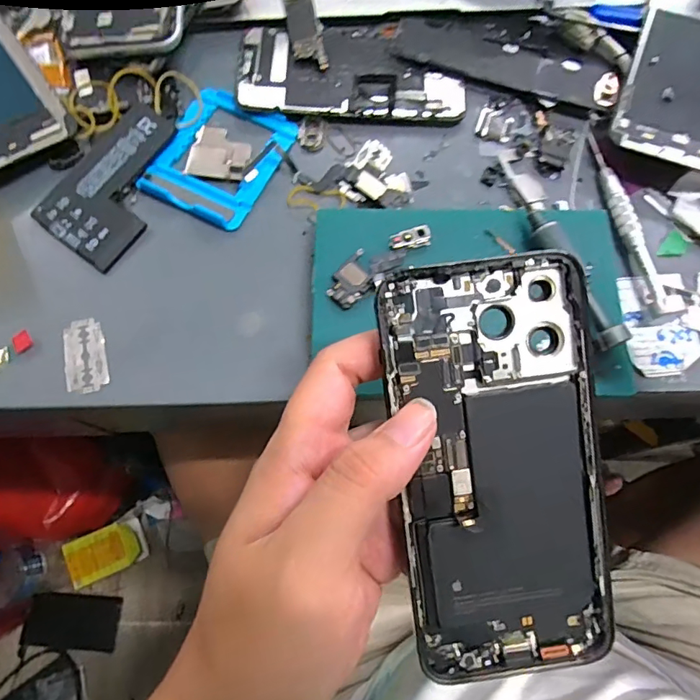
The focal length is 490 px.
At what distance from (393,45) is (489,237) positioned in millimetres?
154

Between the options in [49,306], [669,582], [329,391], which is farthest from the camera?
[669,582]

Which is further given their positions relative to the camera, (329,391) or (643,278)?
(643,278)

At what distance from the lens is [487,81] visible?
1.063ft

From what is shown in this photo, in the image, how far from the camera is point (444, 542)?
0.186 m

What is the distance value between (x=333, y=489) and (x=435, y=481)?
0.166 feet

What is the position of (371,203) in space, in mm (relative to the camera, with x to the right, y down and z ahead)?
(13, -88, 299)

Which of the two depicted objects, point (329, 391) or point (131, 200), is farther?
point (131, 200)

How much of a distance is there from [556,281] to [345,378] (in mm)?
88

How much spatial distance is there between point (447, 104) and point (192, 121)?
161 millimetres

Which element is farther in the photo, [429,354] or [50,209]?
[50,209]

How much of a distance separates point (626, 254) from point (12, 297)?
0.354 meters

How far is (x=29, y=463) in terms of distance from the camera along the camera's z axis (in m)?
0.767

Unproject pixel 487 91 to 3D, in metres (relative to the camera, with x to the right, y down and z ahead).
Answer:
(0.090, -0.168, 0.323)

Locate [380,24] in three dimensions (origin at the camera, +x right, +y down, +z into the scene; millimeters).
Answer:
(21, -219, 337)

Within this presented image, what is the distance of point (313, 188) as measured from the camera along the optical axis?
30.2 centimetres

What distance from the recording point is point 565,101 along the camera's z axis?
318mm

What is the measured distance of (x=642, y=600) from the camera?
47.5 centimetres

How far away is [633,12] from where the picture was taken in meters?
0.330

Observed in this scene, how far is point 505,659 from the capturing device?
0.628 ft

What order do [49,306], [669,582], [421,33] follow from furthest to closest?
[669,582], [421,33], [49,306]

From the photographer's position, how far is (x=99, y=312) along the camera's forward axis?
27.7 centimetres

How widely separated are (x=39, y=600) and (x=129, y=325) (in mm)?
862
